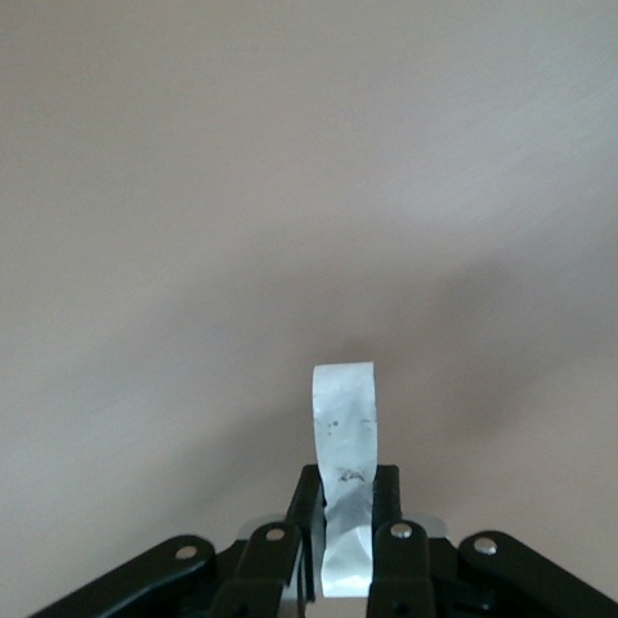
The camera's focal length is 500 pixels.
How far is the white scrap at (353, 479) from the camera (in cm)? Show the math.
Physical size: about 1.6 cm
Edges: (322, 481), (373, 479)
Apparent size = sqrt((373 - 322)^2 + (481 - 479)^2) = 51 px
Depth = focal length * physical size / apparent size = 500 * 1.6 / 51 = 15.7 cm
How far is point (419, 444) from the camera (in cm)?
22.2
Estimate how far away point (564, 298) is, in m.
0.209
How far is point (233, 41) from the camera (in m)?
0.204
